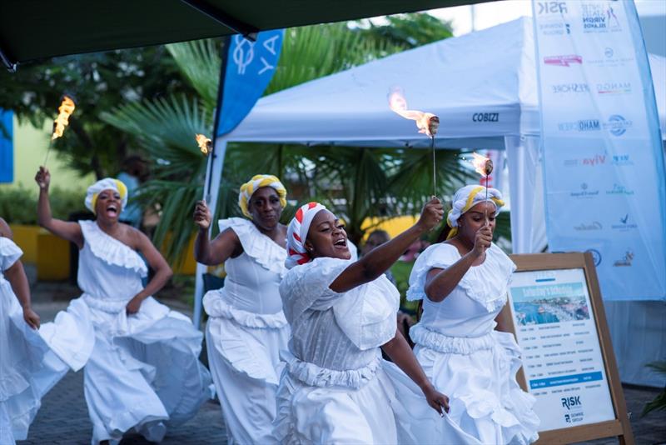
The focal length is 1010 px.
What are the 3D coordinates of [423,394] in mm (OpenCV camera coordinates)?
(409, 779, 4582)

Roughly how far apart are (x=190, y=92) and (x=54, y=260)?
14.1 ft

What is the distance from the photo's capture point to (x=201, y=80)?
39.7 feet

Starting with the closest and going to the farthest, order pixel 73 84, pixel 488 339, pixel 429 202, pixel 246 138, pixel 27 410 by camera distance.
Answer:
pixel 429 202 → pixel 488 339 → pixel 27 410 → pixel 246 138 → pixel 73 84

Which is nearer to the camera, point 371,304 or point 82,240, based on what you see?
point 371,304

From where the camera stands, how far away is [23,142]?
1178 inches

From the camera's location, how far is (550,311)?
6.49 metres

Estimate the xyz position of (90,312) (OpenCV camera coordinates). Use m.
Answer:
(-1.78, 0.66, 7.41)

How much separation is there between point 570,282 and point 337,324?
2.84 meters

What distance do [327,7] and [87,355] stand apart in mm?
3279

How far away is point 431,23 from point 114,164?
6675 millimetres

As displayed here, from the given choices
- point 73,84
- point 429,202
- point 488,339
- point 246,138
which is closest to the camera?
point 429,202

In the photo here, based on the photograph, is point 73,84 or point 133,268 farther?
point 73,84

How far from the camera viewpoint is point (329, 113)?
9.03 m

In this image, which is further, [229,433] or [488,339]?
[229,433]

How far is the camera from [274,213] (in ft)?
22.4

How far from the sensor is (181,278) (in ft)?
52.5

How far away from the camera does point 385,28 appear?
19.0m

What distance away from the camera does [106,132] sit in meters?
18.6

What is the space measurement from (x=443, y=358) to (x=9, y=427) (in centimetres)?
284

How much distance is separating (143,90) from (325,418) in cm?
1319

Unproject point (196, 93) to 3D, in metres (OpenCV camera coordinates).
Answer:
(-2.30, -2.16, 16.98)

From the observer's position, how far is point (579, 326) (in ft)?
21.6
